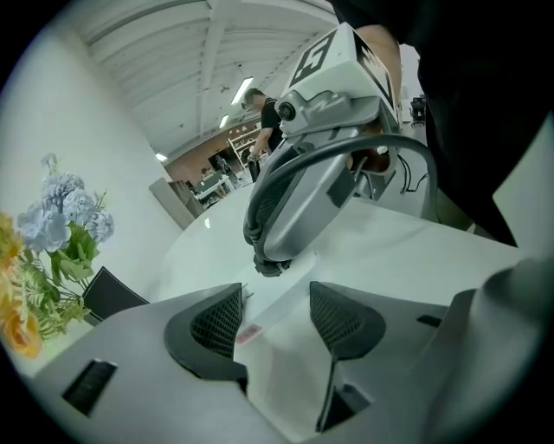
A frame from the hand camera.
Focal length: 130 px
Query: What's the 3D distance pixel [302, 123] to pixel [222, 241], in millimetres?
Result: 252 millimetres
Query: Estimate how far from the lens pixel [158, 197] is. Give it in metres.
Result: 0.796 metres
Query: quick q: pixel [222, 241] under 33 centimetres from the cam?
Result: yes
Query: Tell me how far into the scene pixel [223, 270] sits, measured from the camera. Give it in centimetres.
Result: 19.3 centimetres
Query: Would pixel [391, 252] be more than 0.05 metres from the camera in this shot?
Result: yes
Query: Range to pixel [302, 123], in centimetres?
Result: 11.3 centimetres
